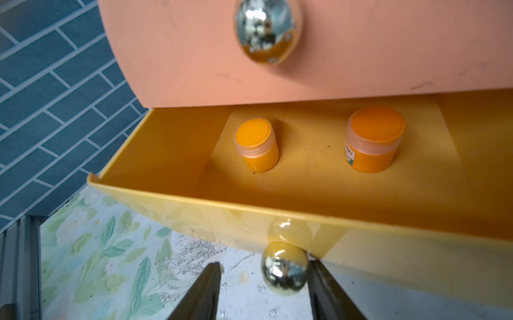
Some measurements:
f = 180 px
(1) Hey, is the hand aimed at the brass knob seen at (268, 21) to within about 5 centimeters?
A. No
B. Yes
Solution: A
